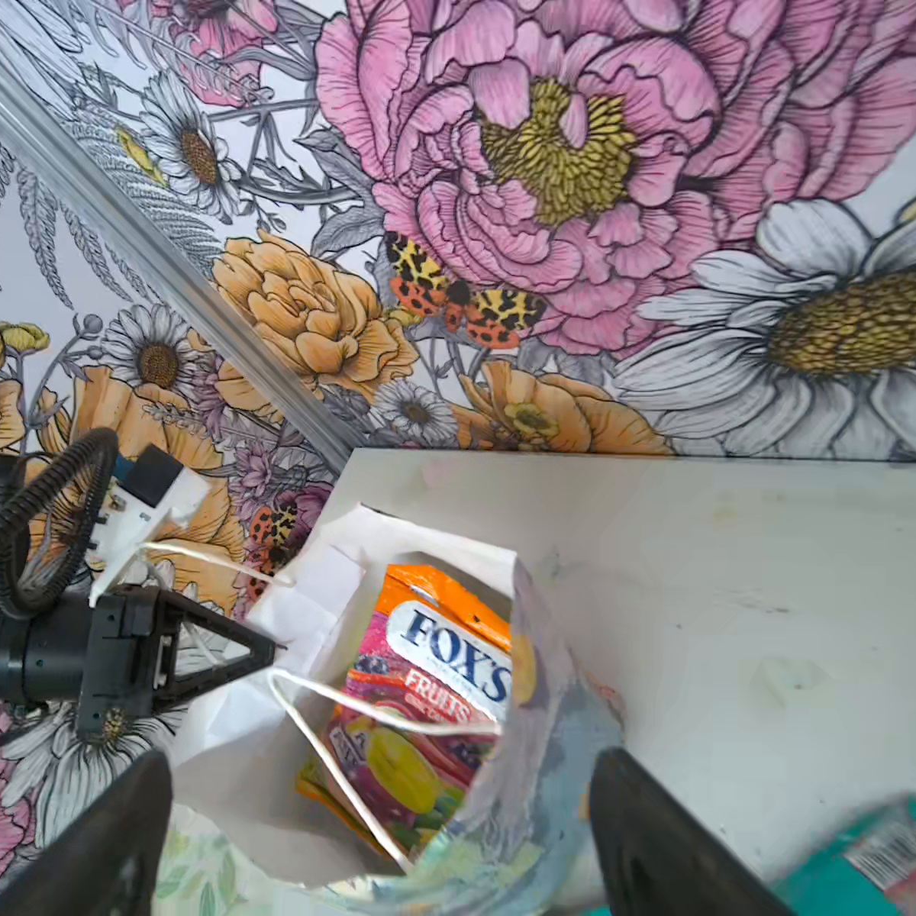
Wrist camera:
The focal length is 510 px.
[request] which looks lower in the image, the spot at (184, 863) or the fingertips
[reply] The spot at (184, 863).
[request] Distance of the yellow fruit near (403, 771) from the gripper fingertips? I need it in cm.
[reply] Approximately 26.7 cm.
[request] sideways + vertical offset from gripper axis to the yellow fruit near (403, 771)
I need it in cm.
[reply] Right 1.2 cm; down 21.7 cm.
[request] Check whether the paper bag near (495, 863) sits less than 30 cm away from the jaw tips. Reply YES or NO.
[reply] YES.
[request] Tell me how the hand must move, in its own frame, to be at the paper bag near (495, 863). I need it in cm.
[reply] Right 5.2 cm; down 17.0 cm; forward 7.8 cm.
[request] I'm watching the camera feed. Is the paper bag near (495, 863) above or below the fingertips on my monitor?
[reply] Below.
